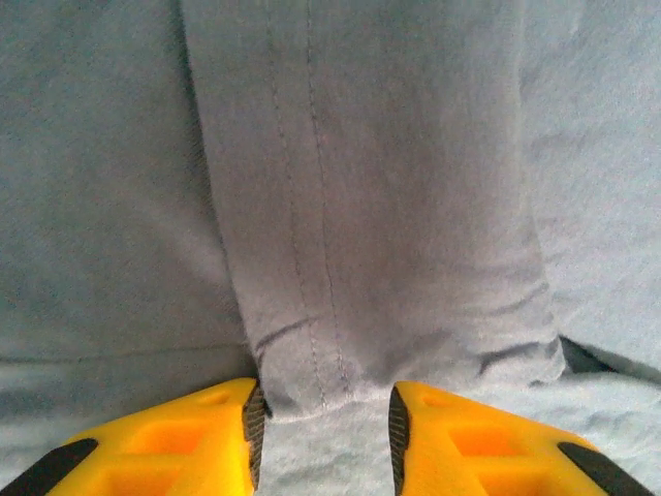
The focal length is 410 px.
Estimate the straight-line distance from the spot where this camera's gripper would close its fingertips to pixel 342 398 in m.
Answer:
0.020

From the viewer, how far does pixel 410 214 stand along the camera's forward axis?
0.096m

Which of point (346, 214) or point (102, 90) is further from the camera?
point (346, 214)

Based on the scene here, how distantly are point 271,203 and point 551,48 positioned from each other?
7.7 cm

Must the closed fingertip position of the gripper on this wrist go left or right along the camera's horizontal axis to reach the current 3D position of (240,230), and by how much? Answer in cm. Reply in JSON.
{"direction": "left", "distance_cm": 1.9}

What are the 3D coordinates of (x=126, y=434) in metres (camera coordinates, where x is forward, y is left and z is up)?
(0.066, 0.033, -0.030)

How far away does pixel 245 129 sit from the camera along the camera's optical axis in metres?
0.082

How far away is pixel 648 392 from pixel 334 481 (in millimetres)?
149

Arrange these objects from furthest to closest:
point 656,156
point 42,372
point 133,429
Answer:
point 656,156 > point 42,372 > point 133,429

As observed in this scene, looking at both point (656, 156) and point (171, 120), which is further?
point (656, 156)

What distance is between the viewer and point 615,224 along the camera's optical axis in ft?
0.429

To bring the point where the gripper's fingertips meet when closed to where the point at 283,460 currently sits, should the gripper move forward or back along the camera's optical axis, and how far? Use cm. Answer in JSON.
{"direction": "forward", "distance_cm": 3.3}

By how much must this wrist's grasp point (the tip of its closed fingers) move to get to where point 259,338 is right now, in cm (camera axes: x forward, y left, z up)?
(0.4, 1.6, 1.3)

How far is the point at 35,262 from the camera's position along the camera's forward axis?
0.262ft

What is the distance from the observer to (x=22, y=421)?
0.306 ft

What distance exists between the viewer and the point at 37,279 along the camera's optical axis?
81 millimetres

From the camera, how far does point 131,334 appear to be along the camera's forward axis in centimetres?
9.3

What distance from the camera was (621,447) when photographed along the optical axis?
20.7cm

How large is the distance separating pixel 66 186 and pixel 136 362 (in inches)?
1.72

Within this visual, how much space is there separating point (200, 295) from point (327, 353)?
0.036 m

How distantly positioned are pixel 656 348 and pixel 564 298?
76mm

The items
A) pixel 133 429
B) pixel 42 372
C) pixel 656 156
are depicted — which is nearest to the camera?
pixel 133 429

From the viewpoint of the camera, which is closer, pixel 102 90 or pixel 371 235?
pixel 102 90

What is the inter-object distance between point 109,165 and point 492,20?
8.6 cm

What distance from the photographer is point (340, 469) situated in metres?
0.140

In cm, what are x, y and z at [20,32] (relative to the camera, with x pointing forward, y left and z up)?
(6.5, 4.9, 3.5)

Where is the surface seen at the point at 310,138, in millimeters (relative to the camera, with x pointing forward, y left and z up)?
(87, 3, 24)
